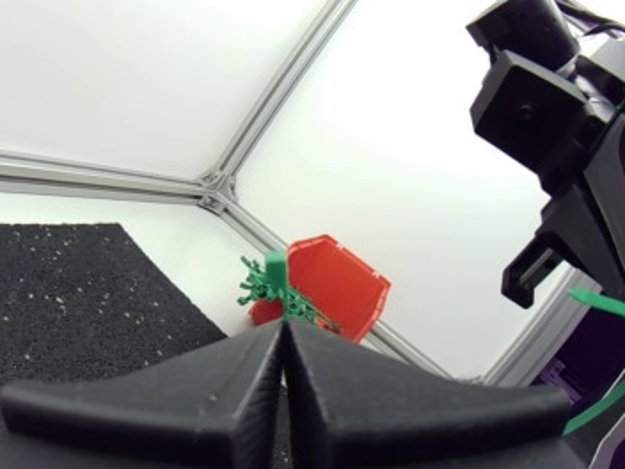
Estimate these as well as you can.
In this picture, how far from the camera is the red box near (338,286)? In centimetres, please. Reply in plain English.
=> From where the picture was taken, the red box near (338,286) is about 68.7 centimetres away.
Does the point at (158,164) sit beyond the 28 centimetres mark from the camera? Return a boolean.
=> True
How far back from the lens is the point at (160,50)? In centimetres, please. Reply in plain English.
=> The estimated depth of the point at (160,50) from the camera is 51.5 centimetres.
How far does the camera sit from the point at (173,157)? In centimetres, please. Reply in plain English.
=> The z-distance from the camera to the point at (173,157) is 71.2 centimetres.
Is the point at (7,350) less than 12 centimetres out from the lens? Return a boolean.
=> False
